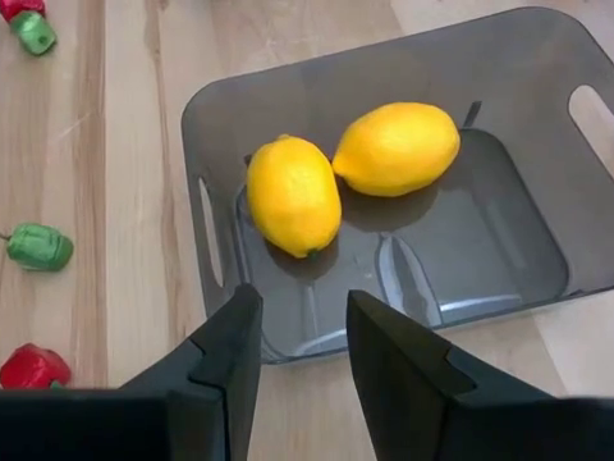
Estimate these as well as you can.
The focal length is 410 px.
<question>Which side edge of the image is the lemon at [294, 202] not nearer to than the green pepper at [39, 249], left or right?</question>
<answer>left</answer>
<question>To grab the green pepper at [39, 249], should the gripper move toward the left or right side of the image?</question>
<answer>left</answer>
